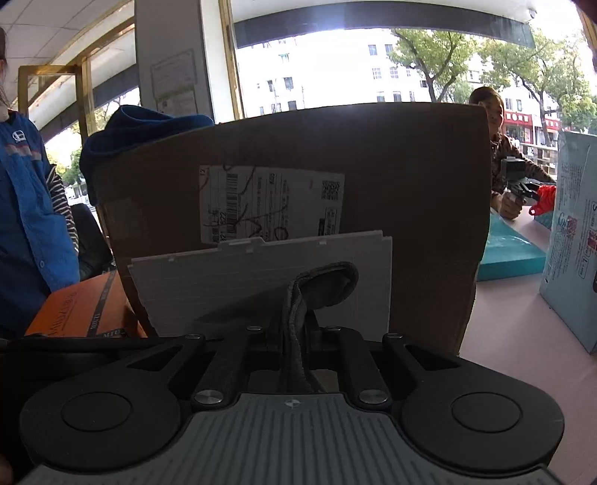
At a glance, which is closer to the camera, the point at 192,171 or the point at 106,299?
the point at 192,171

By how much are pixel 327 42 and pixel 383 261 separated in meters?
3.476

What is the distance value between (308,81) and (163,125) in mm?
3197

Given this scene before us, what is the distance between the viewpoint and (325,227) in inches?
8.48

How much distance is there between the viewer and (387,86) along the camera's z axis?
273.2cm

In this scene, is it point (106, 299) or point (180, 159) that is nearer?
point (180, 159)

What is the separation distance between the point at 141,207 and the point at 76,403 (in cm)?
23.1

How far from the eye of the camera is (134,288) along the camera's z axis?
0.915 ft

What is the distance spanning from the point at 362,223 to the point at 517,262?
41.5 centimetres

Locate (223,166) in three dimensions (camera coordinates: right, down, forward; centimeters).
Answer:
(-5.3, -6.7, 21.2)

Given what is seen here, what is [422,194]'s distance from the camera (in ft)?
0.628

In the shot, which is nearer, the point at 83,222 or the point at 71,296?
the point at 71,296

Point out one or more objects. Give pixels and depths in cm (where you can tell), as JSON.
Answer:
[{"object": "pale blue carton", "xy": [575, 239]}, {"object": "pink desk", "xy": [522, 336], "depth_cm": 27.8}, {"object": "dark blue towel", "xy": [131, 131], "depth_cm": 23.1}, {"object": "blue jacket", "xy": [26, 209]}, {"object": "seated person", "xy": [502, 153]}, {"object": "flat teal packet", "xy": [508, 254], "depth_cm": 41.7}]

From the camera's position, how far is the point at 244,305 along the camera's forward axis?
6.74 inches

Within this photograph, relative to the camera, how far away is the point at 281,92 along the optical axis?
292.1 cm

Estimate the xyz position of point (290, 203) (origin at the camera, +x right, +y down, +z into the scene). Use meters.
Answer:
(0.000, -0.036, 0.214)

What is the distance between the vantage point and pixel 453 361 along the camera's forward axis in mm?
65

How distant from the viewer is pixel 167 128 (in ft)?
0.811
